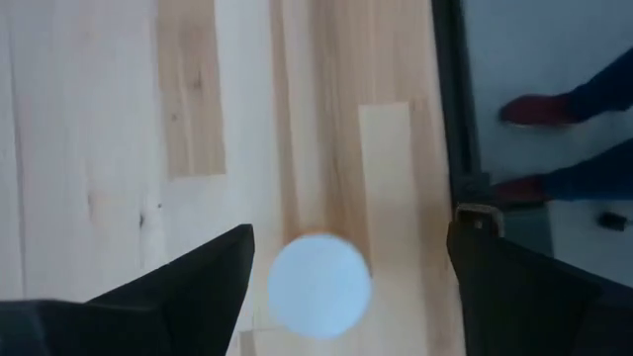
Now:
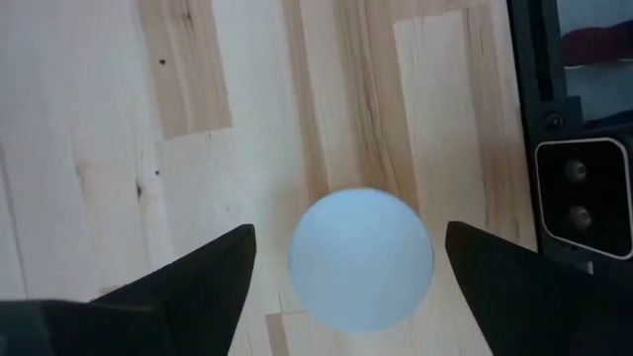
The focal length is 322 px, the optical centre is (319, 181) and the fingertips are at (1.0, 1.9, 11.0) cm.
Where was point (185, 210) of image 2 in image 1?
[179, 239]
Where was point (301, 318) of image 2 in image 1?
[271, 335]
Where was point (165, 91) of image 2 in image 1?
[173, 141]
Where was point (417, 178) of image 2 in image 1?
[369, 226]
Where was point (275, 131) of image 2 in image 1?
[260, 179]
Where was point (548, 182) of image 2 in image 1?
[458, 240]
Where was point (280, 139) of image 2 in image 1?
[264, 186]
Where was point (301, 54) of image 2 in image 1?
[286, 121]
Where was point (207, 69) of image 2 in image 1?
[210, 127]
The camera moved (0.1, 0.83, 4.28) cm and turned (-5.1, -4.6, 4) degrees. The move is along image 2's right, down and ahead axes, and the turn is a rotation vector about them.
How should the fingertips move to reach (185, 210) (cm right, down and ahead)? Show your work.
In image 1: (179, 239)
Lens distortion: small
With the camera's turn undone = (179, 239) rotated by (5.1, 4.6, -4) degrees = (213, 217)
Disparity in x = 213 − 185 = 28 px
Pixels from centre = 213 − 319 = -106 px
Depth = (focal length × move right − pixels from centre × move ahead) ÷ disparity = (322 × 0.1 − (-106) × 4.28) ÷ 28 = (32.2 − (-453.68)) ÷ 28 = 485.88 ÷ 28 = 17.4 cm
Right of the camera = (x − centre x) × depth ÷ focal length = (185 − 319) × 17.4 ÷ 322 = -7.2 cm
Down from the camera = (y − centre y) × depth ÷ focal length = (210 − 181) × 17.4 ÷ 322 = 1.6 cm
From the fingertips = (right, down, depth) − fingertips = (-7.2, 1.6, 17.4) − (1.0, 1.9, 11.0) = (-8.2, -0.3, 6.4) cm
Between the fingers? no
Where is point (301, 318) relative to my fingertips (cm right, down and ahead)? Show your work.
In image 1: (271, 335)
Lens distortion: small
With the camera's turn undone = (271, 335) rotated by (5.1, 4.6, -4) degrees = (308, 302)
Disparity in y = 302 − 318 = -16 px
Pixels from centre = 302 − 181 = 121 px
Depth = (focal length × move down − pixels from centre × move ahead) ÷ disparity = (322 × 0.83 − 121 × 4.28) ÷ (-16) = (267.26 − 517.88) ÷ (-16) = -250.62 ÷ (-16) = 15.7 cm
Right of the camera = (x − centre x) × depth ÷ focal length = (301 − 319) × 15.7 ÷ 322 = -0.9 cm
Down from the camera = (y − centre y) × depth ÷ focal length = (318 − 181) × 15.7 ÷ 322 = 6.7 cm
From the fingertips = (right, down, depth) − fingertips = (-0.9, 6.7, 15.7) − (1.0, 1.9, 11.0) = (-1.9, 4.8, 4.7) cm
Between the fingers? no
